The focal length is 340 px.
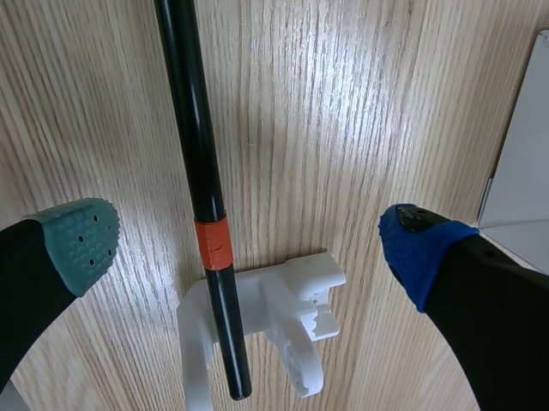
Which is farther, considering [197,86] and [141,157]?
[141,157]

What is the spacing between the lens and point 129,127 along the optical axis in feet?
0.413

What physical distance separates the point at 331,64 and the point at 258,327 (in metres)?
0.127

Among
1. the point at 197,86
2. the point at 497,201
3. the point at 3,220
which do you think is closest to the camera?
the point at 197,86

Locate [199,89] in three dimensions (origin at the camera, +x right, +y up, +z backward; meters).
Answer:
(-0.024, 0.034, -0.101)

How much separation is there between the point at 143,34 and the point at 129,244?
87mm

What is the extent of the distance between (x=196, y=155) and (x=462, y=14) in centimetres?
12.8

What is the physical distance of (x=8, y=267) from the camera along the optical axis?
0.071 m

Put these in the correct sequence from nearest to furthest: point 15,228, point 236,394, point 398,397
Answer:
point 15,228 → point 236,394 → point 398,397

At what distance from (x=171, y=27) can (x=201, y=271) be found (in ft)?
0.374

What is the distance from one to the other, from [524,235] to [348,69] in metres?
0.136

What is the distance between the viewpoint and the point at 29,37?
10.4cm

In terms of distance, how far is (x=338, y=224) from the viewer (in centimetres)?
18.0

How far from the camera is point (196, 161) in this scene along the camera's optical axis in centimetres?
10.9

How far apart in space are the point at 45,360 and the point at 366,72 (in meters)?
0.209

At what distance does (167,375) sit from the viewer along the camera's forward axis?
0.661 feet

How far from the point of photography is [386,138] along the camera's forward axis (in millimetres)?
162

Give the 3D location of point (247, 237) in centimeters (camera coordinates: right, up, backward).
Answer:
(-1.6, -1.7, -16.8)

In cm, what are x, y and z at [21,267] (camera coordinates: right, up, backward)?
(-5.8, -1.4, -7.4)

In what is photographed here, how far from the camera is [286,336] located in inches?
5.93

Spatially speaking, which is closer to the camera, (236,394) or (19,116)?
(19,116)

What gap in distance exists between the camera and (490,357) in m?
0.070
